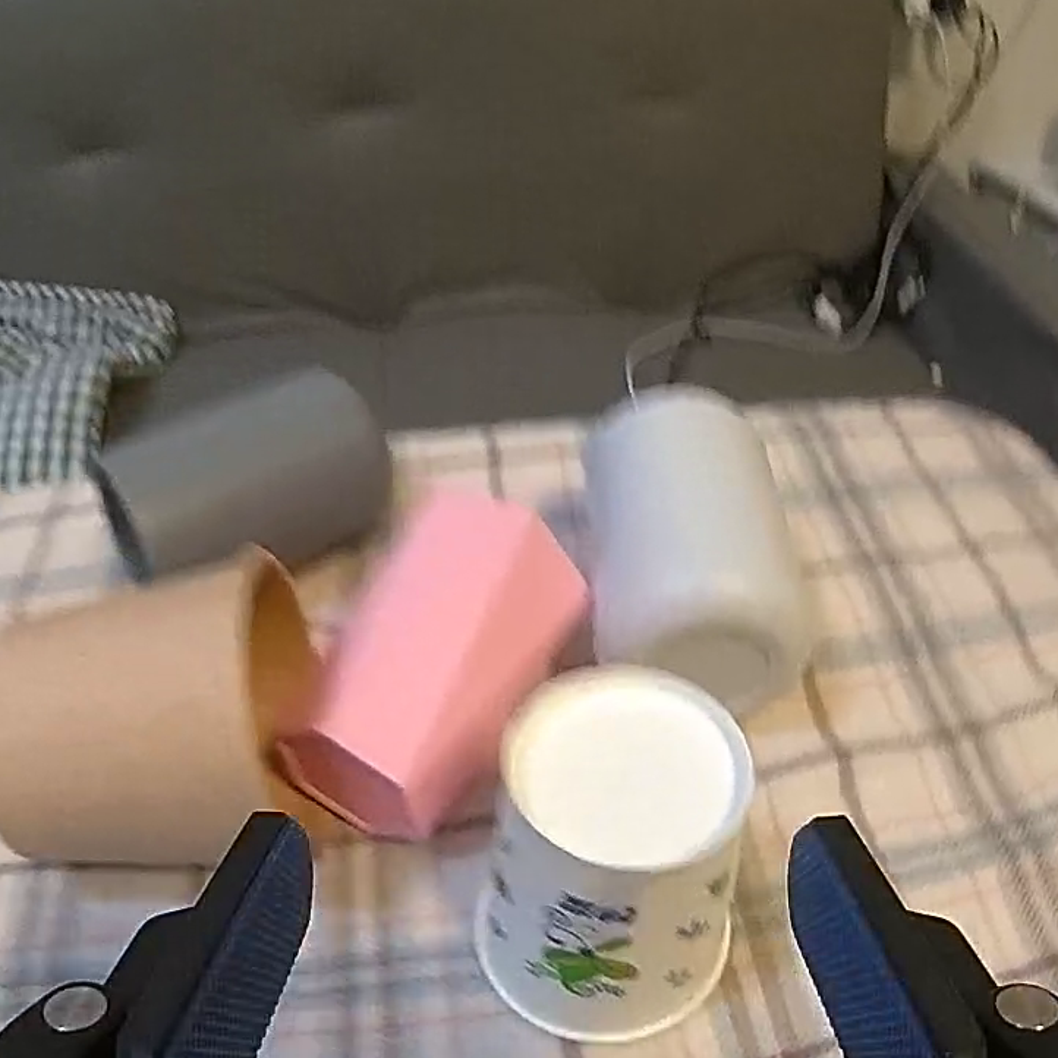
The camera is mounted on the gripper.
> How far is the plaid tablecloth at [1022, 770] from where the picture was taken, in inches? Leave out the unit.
11.2
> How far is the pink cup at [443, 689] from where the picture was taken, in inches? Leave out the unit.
9.7
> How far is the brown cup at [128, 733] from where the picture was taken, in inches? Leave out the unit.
8.0
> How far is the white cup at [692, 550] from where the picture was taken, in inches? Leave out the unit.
10.5
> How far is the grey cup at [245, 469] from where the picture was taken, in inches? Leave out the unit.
11.8
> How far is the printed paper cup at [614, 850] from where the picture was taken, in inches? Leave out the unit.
6.9
